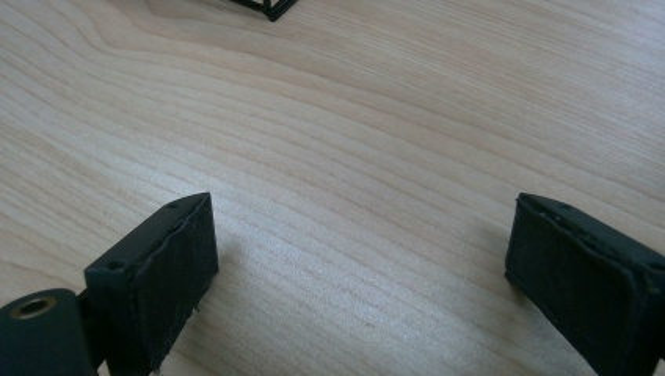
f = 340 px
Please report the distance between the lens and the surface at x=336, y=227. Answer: Close to 103 mm.
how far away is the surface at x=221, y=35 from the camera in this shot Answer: Approximately 146 mm.
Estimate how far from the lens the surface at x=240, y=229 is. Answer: It's roughly 103 mm from the lens.
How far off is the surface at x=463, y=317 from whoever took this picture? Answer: Somewhere near 91 mm.
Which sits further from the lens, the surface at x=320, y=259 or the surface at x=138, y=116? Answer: The farther one is the surface at x=138, y=116.
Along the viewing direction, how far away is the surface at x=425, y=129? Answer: 120 mm or so.
